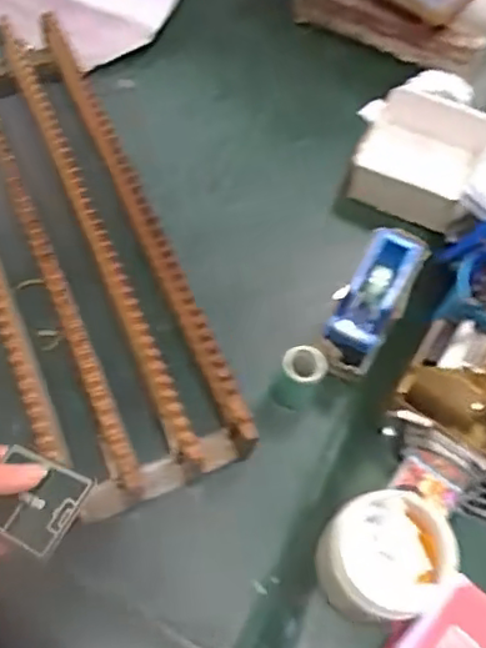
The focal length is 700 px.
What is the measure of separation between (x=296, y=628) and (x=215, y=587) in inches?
3.08

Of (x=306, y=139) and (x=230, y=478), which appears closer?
(x=230, y=478)

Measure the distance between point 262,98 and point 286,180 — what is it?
0.115 metres

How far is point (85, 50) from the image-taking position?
84.4 centimetres

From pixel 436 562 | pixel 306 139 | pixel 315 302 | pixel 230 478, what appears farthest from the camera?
pixel 306 139

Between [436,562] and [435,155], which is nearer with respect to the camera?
[436,562]

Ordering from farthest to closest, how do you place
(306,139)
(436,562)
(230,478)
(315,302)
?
1. (306,139)
2. (315,302)
3. (230,478)
4. (436,562)

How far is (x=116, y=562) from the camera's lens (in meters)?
0.605

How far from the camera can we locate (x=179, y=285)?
648mm

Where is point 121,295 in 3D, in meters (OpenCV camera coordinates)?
(-0.112, -0.027, 0.640)

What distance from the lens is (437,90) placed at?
829 mm

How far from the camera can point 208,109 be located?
0.812m

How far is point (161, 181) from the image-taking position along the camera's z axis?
2.577 ft

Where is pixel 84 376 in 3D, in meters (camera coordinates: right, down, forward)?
(-0.138, 0.045, 0.604)

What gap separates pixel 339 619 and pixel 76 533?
0.782 ft

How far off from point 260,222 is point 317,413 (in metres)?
0.225

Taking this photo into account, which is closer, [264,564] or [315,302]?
[264,564]

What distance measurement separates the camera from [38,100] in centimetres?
72.6

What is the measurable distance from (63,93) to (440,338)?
20.12 inches

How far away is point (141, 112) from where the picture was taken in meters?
0.820

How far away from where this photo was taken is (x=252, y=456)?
642mm

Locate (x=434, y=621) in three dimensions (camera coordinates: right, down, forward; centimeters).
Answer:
(15.3, 23.9, 58.1)

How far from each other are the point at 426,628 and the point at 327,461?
16.0cm
